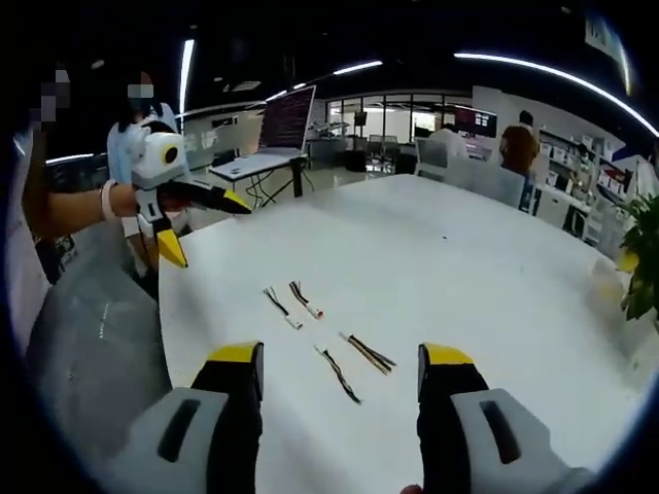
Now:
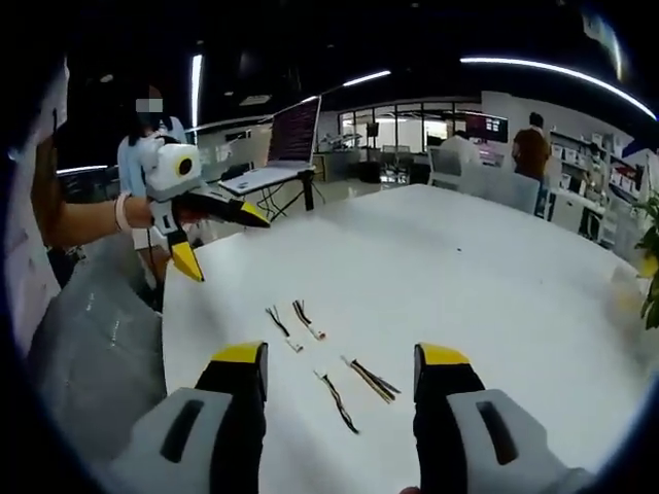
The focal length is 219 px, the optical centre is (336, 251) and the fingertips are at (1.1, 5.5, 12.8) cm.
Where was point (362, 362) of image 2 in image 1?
[358, 337]
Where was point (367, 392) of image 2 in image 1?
[365, 365]
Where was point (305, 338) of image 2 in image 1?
[304, 316]
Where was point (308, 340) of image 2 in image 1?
[307, 318]
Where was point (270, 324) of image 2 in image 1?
[268, 304]
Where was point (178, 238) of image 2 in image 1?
[163, 225]
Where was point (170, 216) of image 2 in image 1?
[155, 204]
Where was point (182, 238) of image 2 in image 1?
[167, 225]
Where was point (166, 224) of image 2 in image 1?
[151, 212]
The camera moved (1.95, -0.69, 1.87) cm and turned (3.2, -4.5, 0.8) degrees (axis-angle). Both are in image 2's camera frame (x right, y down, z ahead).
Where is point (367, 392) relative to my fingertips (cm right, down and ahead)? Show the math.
Match in image 1: (365, 365)
Lens distortion: too large to triangulate
Depth by eye ≈ 19.4 cm
Right of the camera ≈ 3.2 cm
Down from the camera ≈ 14.9 cm
Offset = (right, down, depth) − fingertips = (3.2, 14.9, 19.4) − (1.1, 5.5, 12.8) = (2.1, 9.4, 6.6) cm
If I closed now, would that point be between the fingertips? no
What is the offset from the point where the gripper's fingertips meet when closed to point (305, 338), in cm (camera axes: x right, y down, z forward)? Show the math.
Match in image 1: (304, 316)
Lens distortion: small
Without the rotation = (304, 316) rotated by (-3.2, 4.5, -0.8) degrees = (322, 329)
Disparity in x = 322 − 305 = 17 px
Pixels from centre = 322 − 336 = -14 px
Depth = (focal length × move right − pixels from centre × move ahead) / disparity = (219 × 1.95 − (-14) × 1.87) / 17 = (427.05 − (-26.18)) / 17 = 453.23 / 17 = 26.7 cm
Right of the camera ≈ -4.1 cm
Down from the camera ≈ 11.2 cm
Offset = (right, down, depth) − fingertips = (-4.1, 11.2, 26.7) − (1.1, 5.5, 12.8) = (-5.2, 5.7, 13.9) cm
If I closed now, would that point be between the fingertips? no
